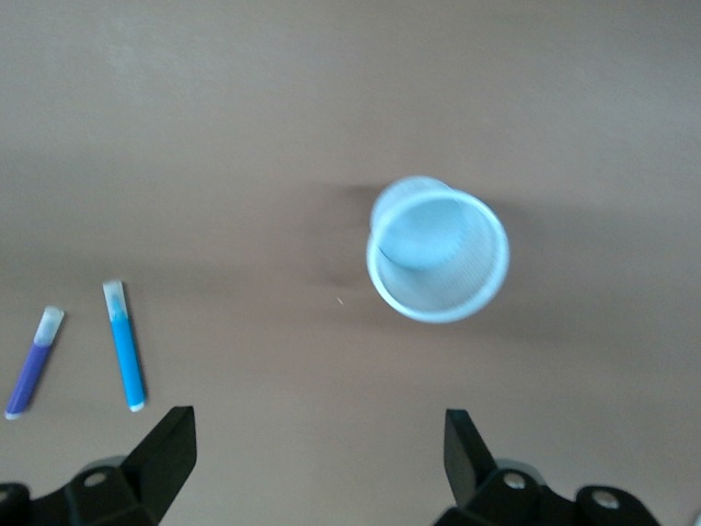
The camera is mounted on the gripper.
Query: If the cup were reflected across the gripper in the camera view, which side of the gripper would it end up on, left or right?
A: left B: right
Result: A
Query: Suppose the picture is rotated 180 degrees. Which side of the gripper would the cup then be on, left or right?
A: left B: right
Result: A
